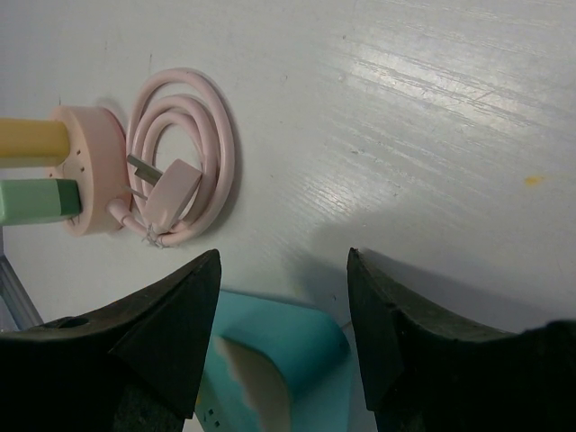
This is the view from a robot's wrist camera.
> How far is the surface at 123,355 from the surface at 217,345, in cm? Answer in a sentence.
The surface at 123,355 and the surface at 217,345 are 8.3 centimetres apart.
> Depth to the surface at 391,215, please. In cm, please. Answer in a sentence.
The surface at 391,215 appears at a camera distance of 13.6 centimetres.
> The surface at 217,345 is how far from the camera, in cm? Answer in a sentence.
The image puts the surface at 217,345 at a depth of 14.5 centimetres.
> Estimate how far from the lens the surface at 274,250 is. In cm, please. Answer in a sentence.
The surface at 274,250 sits 17.9 centimetres from the camera.
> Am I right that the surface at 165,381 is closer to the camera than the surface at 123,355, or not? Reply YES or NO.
NO.
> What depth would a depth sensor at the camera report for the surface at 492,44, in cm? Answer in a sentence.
In camera coordinates, the surface at 492,44 has a depth of 10.7 centimetres.
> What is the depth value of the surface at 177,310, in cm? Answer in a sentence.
In camera coordinates, the surface at 177,310 has a depth of 9.6 centimetres.
